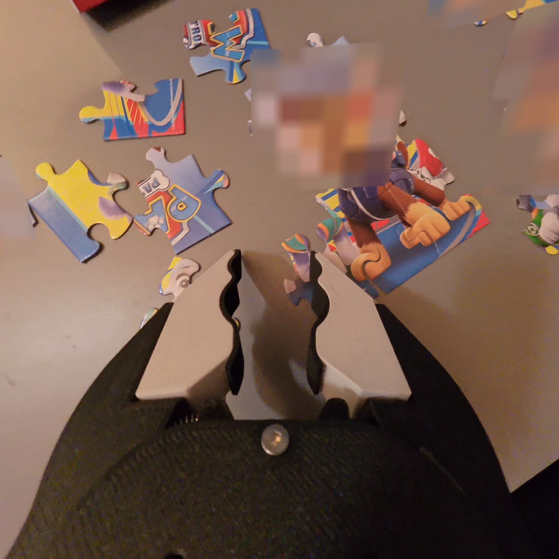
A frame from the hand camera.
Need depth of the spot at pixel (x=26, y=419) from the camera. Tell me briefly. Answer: 6 inches or so.
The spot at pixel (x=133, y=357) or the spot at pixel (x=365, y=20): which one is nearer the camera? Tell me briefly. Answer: The nearer one is the spot at pixel (x=133, y=357).
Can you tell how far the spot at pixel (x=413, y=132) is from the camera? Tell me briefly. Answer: About 7 inches from the camera.
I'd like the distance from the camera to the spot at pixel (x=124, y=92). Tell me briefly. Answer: The camera is 7 inches from the spot at pixel (x=124, y=92).
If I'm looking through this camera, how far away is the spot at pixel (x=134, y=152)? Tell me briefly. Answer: Looks like 6 inches.
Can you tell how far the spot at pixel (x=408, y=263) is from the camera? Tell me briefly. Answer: It's roughly 6 inches from the lens.
